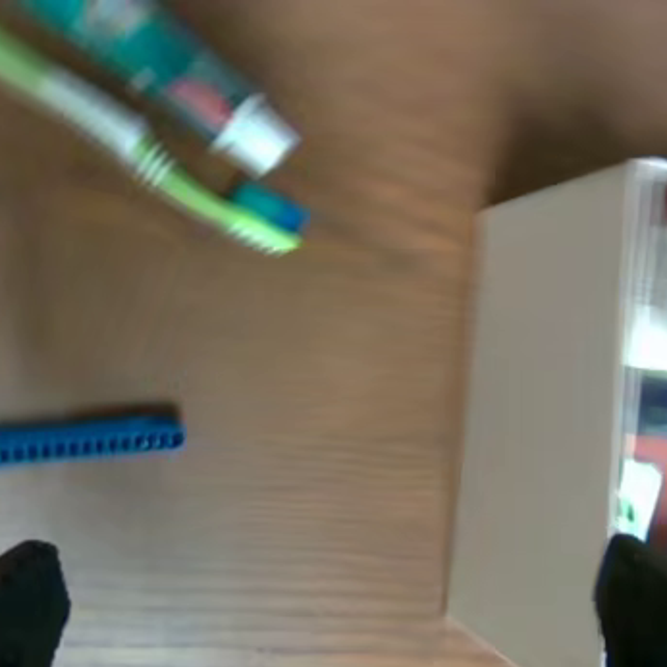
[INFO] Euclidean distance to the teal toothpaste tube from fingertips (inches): 8
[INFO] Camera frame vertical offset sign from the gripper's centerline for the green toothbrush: up
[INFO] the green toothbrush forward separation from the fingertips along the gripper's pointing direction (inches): 7
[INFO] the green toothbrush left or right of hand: left
